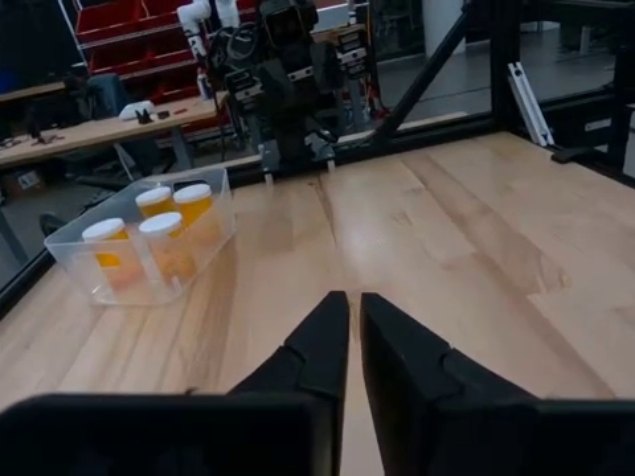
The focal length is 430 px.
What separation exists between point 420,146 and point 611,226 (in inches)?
14.85

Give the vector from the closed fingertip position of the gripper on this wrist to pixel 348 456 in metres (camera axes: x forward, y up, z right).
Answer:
(0.140, -0.109, 0.007)

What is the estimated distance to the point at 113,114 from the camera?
3.166 meters

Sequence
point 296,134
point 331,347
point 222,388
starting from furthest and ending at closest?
point 296,134
point 222,388
point 331,347

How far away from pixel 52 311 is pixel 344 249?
0.328 m

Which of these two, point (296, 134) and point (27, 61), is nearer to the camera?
point (296, 134)

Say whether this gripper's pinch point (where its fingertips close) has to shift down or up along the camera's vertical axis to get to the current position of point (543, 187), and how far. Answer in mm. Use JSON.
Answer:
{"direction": "up", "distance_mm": 82}

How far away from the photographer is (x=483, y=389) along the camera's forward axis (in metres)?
0.060

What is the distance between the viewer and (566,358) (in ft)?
0.928

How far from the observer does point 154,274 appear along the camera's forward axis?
433 mm

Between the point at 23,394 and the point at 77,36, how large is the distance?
16.339 ft

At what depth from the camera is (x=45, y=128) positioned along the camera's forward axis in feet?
9.595

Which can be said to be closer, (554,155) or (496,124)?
(554,155)

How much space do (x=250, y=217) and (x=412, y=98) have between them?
0.333 m

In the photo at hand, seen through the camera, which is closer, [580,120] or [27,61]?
[580,120]

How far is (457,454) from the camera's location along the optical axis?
52mm

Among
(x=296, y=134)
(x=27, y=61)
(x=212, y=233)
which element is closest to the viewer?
(x=212, y=233)

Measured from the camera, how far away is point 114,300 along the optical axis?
455mm

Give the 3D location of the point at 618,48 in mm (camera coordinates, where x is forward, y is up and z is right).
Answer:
(717, 323, 511)

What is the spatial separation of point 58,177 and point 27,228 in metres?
0.914

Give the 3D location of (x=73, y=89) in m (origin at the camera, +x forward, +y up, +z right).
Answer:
(3.196, 1.111, -1.820)

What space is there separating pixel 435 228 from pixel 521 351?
0.203m

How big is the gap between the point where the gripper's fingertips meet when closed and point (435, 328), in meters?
0.243

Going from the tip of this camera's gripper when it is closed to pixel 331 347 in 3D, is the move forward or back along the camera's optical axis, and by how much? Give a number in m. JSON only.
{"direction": "back", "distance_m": 0.035}

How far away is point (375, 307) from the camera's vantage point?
0.311ft

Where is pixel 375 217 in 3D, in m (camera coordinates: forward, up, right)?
(0.531, 0.025, 0.071)

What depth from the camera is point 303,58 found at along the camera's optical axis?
1.740ft
